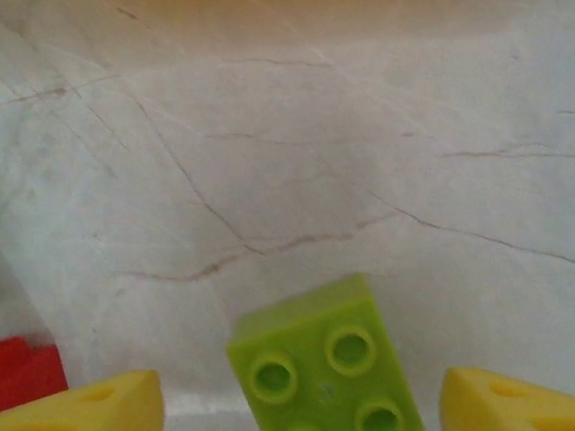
[INFO] range to the lime green lego at (325, 389): 9 centimetres
[INFO] Euclidean distance the spot at pixel (92, 28) to the lime green lego at (325, 389): 9 centimetres
[INFO] measured distance the spot at pixel (410, 110) to the spot at pixel (272, 246): 4 centimetres
[INFO] the spot at pixel (410, 110) distance from viewpoint: 10 centimetres
[INFO] the spot at pixel (272, 246) distance to camera: 11 centimetres
[INFO] range to the spot at pixel (308, 137): 11 centimetres
[INFO] depth at the spot at pixel (92, 28): 10 centimetres
